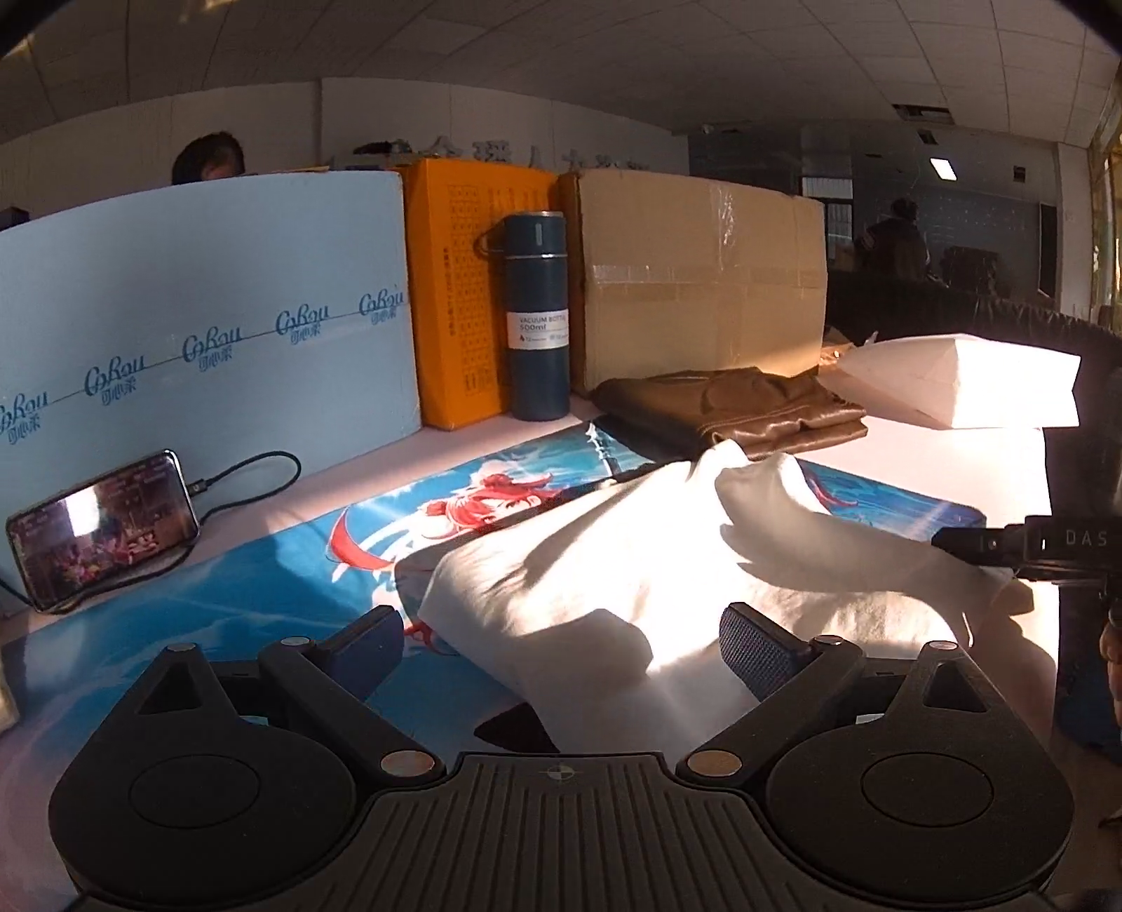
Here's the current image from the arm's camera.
Report x, y, z in millimeters for the dark vacuum bottle, relative to the camera, with axes x right, y forward, z up.
=> [-28, 514, 167]
